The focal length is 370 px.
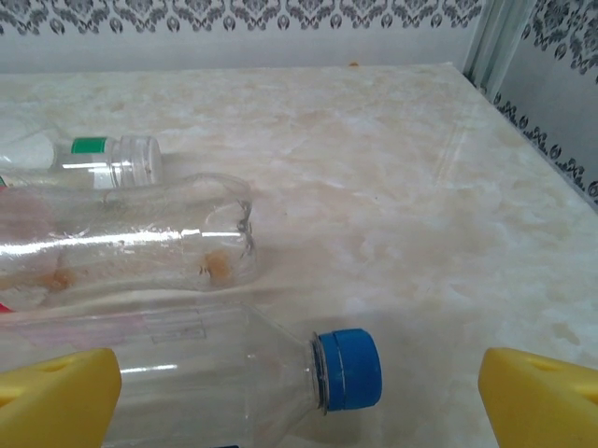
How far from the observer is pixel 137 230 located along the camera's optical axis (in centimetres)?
19.0

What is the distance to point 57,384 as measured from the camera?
72 millimetres

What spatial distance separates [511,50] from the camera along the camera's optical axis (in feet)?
1.386

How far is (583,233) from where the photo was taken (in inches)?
9.63

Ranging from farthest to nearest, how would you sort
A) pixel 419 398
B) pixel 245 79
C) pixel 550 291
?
pixel 245 79 > pixel 550 291 > pixel 419 398

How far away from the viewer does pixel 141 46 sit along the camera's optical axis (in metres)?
0.405

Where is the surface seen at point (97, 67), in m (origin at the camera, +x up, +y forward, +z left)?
(0.183, 0.415, 0.230)

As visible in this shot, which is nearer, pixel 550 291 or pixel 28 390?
pixel 28 390

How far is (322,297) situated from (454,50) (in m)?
0.401

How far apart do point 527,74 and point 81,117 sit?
1.527 ft

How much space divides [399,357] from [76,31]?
1.467 ft

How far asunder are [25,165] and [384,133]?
266 mm

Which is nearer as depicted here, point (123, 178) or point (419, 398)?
point (419, 398)

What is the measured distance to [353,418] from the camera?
0.161 m

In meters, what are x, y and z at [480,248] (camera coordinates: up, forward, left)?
(-0.013, 0.233, -0.116)

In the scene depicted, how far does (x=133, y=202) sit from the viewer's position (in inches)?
7.76

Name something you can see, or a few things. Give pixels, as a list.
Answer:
- clear blue-capped bottle [187, 373]

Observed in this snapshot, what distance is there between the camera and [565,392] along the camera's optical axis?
0.067 m
